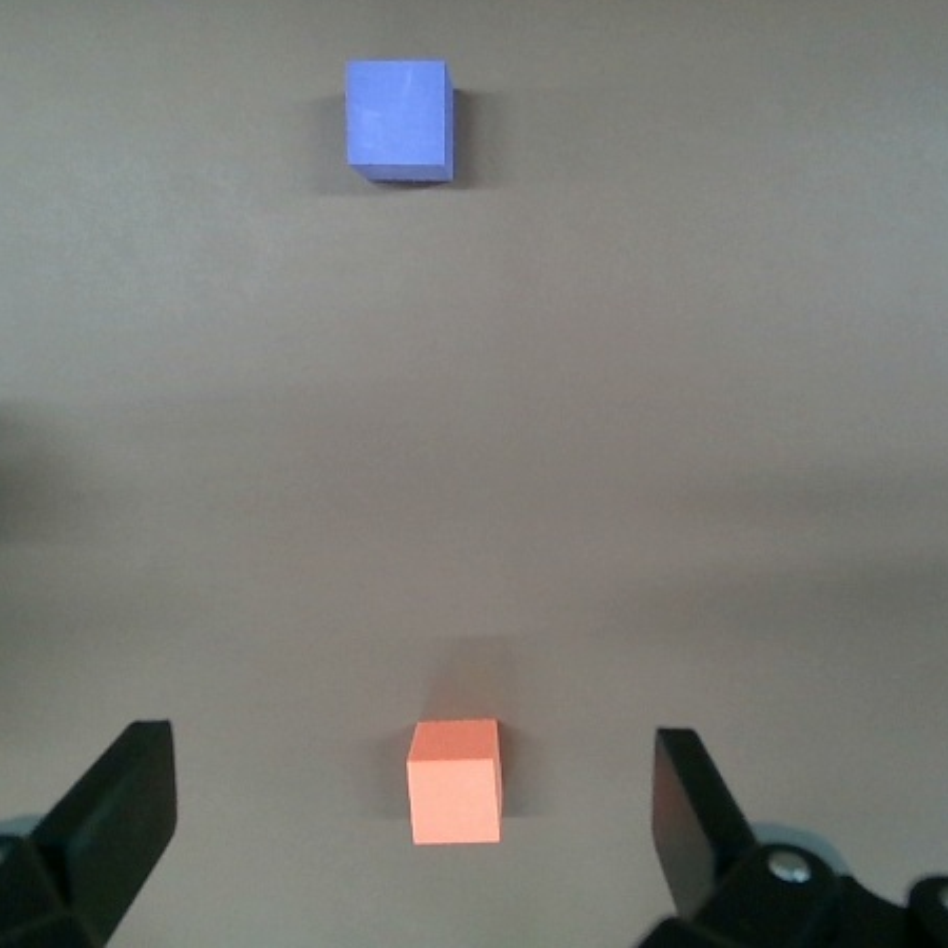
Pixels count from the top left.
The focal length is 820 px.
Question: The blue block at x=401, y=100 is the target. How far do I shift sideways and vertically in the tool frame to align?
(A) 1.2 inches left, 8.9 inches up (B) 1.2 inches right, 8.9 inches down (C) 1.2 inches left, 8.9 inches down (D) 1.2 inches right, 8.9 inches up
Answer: A

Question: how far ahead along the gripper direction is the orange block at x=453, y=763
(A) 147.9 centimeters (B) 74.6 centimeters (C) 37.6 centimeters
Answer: C

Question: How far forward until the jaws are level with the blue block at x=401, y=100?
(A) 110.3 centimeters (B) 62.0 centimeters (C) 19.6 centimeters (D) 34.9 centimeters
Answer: D

